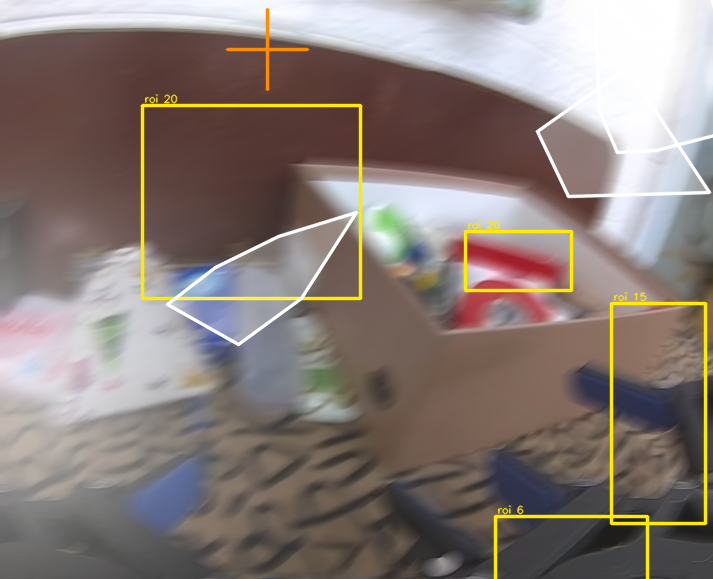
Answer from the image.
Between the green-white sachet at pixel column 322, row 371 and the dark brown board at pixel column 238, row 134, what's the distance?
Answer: 231 millimeters
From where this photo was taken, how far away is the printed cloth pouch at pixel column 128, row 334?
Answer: 272 millimeters
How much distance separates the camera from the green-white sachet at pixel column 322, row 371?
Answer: 342 millimeters
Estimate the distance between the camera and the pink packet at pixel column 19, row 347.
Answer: 258 millimeters
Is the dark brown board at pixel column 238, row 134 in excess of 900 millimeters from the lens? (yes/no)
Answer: No
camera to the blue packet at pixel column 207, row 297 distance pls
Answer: 368 millimeters
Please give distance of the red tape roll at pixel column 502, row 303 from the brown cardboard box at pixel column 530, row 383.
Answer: 67 millimeters
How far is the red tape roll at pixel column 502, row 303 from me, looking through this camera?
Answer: 325 millimeters
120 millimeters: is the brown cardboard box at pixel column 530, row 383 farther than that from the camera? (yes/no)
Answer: Yes
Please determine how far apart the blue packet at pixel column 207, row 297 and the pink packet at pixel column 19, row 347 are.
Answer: 162 millimeters
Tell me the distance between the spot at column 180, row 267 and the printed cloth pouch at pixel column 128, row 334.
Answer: 156 millimeters
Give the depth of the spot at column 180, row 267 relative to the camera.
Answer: 419 millimeters
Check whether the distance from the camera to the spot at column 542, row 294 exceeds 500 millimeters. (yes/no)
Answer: No
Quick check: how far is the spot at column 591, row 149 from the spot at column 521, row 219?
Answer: 182 millimeters
